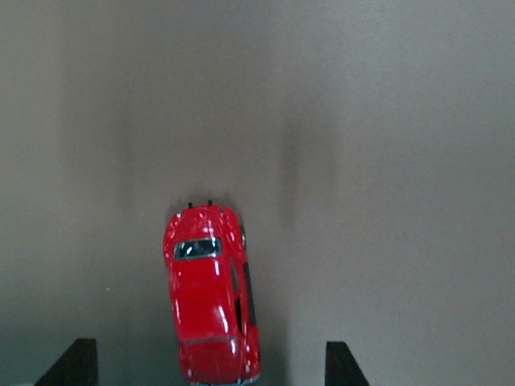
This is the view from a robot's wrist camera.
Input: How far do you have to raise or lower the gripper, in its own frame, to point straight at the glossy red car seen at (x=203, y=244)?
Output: 1.7 inches up
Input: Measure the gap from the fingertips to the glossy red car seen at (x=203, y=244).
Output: 1.8 inches
